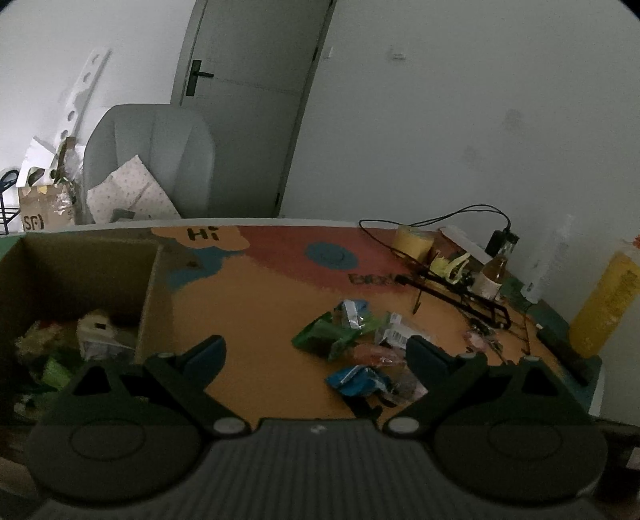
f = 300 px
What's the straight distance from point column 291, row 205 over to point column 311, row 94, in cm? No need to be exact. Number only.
79
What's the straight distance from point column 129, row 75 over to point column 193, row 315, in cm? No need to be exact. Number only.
174
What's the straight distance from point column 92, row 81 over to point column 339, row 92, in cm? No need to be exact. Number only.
146
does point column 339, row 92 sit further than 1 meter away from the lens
yes
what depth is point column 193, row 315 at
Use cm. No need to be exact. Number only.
31
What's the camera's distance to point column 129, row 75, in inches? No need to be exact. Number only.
47
